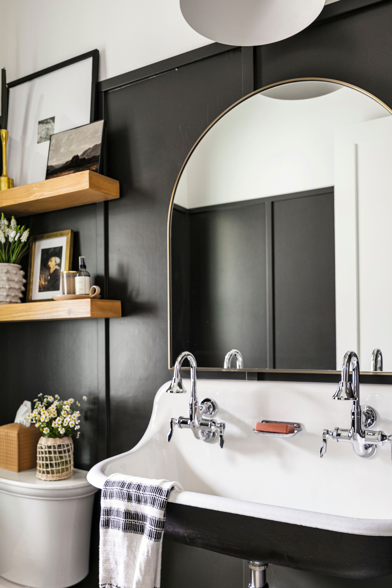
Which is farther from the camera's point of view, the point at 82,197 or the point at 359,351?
the point at 82,197

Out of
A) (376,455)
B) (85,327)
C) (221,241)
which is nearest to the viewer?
(376,455)

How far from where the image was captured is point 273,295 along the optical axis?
1418 mm

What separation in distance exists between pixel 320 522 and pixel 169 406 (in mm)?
713

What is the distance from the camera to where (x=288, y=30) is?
4.28ft

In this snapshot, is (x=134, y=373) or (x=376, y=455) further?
(x=134, y=373)

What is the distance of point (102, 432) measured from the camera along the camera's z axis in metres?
1.74

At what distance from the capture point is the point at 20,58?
81.7 inches

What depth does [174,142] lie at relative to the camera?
5.39 ft

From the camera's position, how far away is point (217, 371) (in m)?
1.50

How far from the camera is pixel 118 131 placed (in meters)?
1.77

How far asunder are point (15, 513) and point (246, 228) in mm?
1193

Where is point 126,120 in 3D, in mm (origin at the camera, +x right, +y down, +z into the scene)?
(-247, -616, 1750)

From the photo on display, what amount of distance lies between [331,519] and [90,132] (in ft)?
4.70

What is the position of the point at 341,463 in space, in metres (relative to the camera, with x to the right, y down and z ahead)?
(0.36, 0.42, 1.23)

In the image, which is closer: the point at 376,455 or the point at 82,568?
the point at 376,455

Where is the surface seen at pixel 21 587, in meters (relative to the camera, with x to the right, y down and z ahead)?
(-0.58, 0.97, 1.68)

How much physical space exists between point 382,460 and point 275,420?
0.29 m

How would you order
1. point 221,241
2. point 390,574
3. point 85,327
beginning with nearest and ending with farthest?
1. point 390,574
2. point 221,241
3. point 85,327

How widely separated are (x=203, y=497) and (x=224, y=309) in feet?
1.99

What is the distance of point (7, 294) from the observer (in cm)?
190

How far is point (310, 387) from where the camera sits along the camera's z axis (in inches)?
51.7

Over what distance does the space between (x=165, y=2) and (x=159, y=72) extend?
25 centimetres
